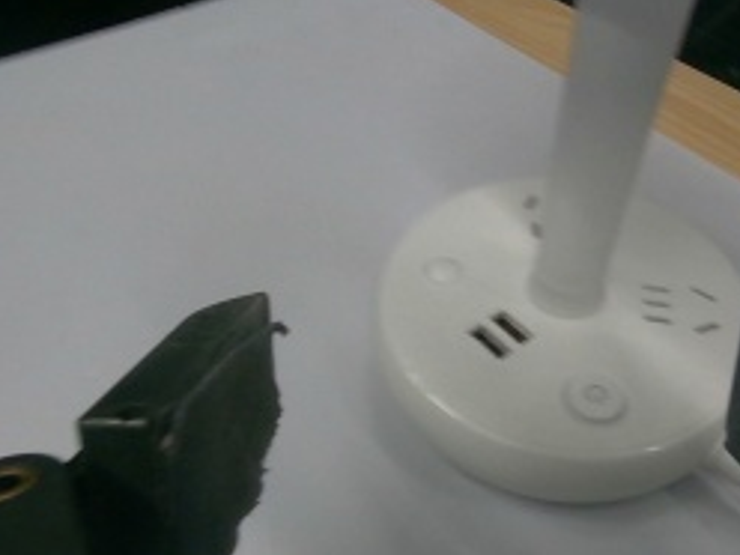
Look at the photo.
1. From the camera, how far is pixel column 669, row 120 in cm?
33.8 cm, roughly.
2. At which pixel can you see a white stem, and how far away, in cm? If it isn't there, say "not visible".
column 613, row 123, 14.2 cm
